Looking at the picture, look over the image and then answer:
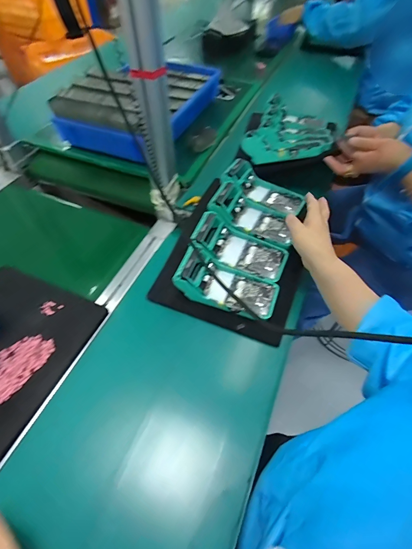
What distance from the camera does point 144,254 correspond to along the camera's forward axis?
64.0 cm

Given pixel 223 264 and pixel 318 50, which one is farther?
pixel 318 50

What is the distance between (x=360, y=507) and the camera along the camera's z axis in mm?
235

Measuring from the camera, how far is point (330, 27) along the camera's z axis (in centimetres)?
96.7

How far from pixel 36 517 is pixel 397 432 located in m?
0.428

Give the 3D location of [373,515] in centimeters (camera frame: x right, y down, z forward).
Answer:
(12.5, 17.9, 22.4)

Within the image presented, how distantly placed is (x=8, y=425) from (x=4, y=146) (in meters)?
0.625

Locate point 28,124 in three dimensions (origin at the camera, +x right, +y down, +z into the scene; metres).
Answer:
(-0.495, -0.418, 0.839)

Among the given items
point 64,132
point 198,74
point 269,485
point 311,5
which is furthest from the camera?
point 311,5

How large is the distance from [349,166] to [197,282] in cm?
36.4

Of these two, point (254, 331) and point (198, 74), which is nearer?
point (254, 331)

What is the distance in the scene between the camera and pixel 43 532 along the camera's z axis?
0.369 m

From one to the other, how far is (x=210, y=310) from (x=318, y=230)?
22.4cm

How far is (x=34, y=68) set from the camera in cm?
205.8

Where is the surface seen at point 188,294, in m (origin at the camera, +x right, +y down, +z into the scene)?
(-0.030, 0.034, 0.520)

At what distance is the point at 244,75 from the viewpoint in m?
1.085

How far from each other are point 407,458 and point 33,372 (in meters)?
0.474

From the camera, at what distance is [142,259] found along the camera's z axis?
0.624 metres

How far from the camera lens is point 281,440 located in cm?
53.6

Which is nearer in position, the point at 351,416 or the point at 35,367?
the point at 351,416

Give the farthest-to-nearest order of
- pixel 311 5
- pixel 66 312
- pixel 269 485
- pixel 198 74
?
1. pixel 311 5
2. pixel 198 74
3. pixel 66 312
4. pixel 269 485

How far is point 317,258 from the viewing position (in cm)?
48.6

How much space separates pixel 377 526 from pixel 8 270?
625 millimetres
